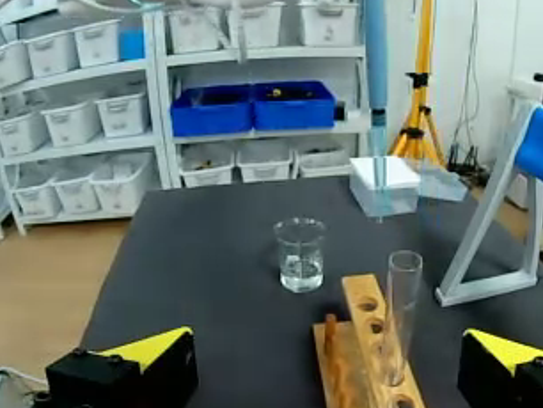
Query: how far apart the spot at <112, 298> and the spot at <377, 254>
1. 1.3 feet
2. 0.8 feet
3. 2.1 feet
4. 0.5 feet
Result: 1
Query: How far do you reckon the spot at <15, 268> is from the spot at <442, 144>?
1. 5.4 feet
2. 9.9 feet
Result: 2
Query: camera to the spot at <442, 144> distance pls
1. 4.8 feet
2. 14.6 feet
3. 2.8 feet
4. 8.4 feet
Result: 4
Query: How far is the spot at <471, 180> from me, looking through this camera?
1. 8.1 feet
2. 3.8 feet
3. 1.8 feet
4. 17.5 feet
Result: 1
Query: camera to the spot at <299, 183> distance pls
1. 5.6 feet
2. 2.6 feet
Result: 2
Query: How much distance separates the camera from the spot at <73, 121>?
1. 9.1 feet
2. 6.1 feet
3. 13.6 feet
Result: 2
